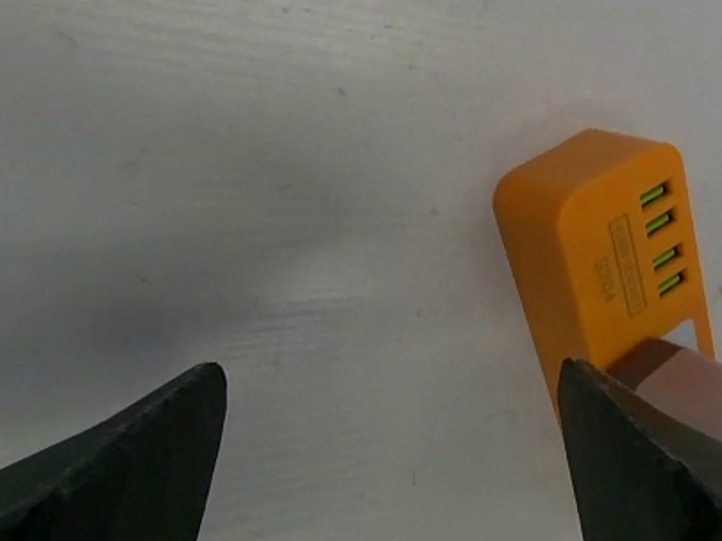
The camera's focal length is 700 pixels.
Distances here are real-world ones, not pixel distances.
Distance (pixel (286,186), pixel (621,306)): 10.3 centimeters
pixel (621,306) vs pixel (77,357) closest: pixel (77,357)
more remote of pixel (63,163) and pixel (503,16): pixel (503,16)
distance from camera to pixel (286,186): 18.2 centimeters
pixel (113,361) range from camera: 17.6 centimeters
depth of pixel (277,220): 18.3 centimeters
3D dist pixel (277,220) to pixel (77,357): 5.8 centimeters
